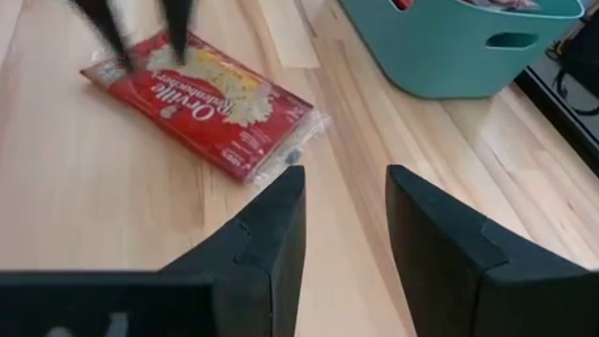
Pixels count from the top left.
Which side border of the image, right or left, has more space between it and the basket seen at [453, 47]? Left
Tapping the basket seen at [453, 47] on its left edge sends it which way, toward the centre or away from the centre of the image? Away from the centre
